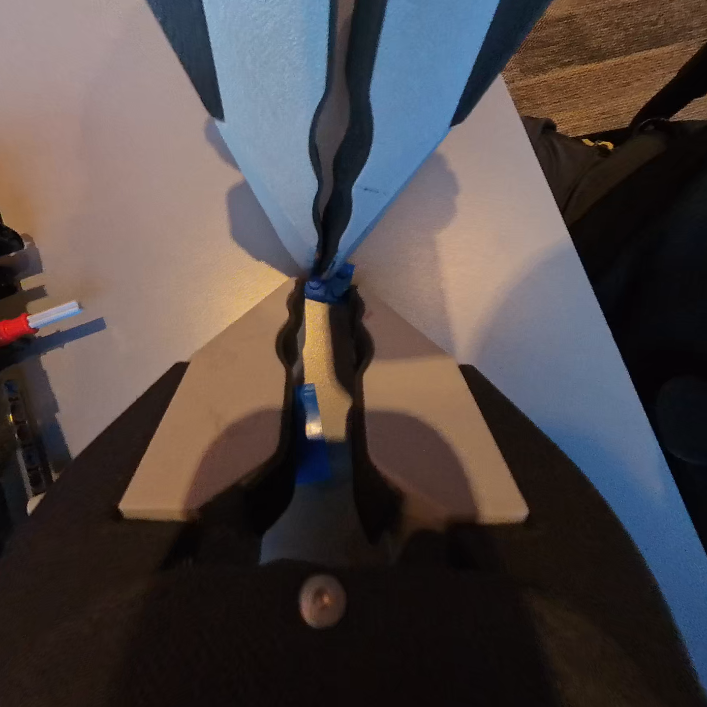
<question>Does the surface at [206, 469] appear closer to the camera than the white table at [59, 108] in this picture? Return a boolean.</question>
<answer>true</answer>
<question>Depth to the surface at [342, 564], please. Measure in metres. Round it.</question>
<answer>That's 0.14 m.</answer>
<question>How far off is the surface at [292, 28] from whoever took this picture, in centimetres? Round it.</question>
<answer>It's 7 cm away.</answer>
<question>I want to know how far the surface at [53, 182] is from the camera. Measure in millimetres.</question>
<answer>About 142 mm from the camera.</answer>
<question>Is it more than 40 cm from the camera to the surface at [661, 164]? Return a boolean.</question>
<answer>false</answer>
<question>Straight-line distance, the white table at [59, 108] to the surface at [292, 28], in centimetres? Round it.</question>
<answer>The distance is about 13 cm.</answer>
